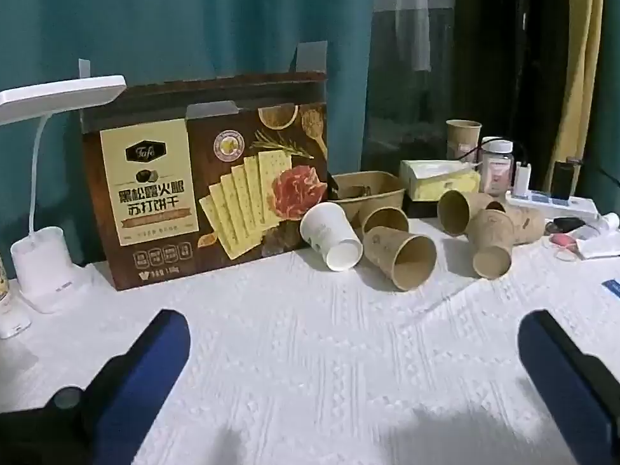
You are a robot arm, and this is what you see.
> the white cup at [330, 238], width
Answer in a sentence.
To grasp the white cup at [330, 238], the gripper must open about 0.060 m.
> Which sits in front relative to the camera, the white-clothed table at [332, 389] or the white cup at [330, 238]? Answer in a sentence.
Between the white cup at [330, 238] and the white-clothed table at [332, 389], the nearer to the camera turns out to be the white-clothed table.
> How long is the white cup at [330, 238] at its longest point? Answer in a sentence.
At its longest, the white cup at [330, 238] measures roughly 0.102 m.
